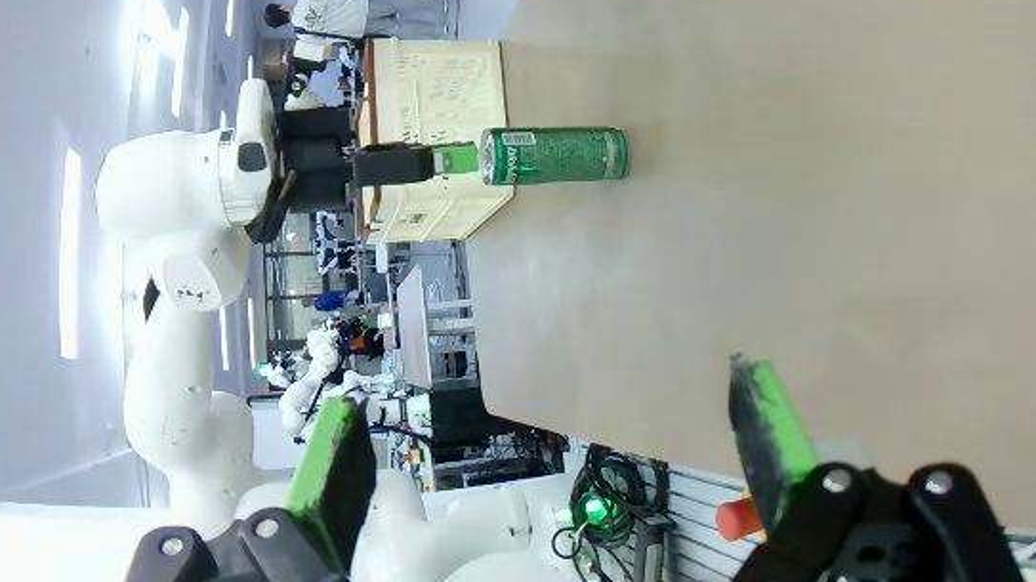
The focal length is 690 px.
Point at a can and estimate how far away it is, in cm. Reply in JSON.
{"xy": [554, 155], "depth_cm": 62.2}
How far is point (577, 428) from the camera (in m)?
0.785
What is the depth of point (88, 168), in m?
3.456
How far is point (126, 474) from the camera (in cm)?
331.4
